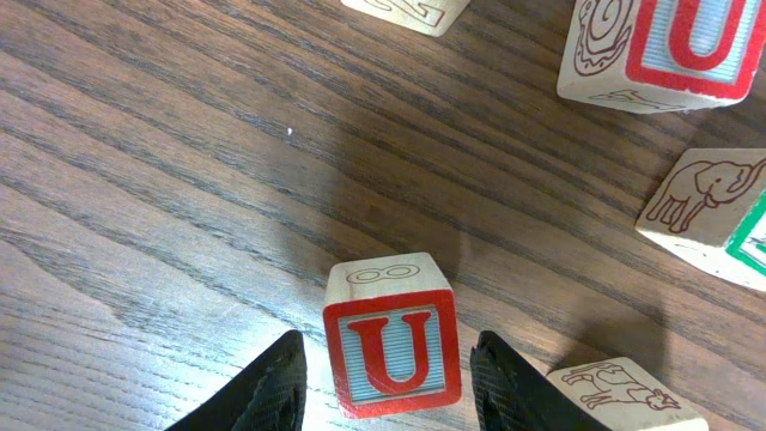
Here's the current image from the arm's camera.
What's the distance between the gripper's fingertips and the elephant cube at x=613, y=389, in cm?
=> That's about 7.3 centimeters.
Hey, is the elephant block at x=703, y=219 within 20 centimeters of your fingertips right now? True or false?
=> True.
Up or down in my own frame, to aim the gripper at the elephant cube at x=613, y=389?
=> You'd move down.
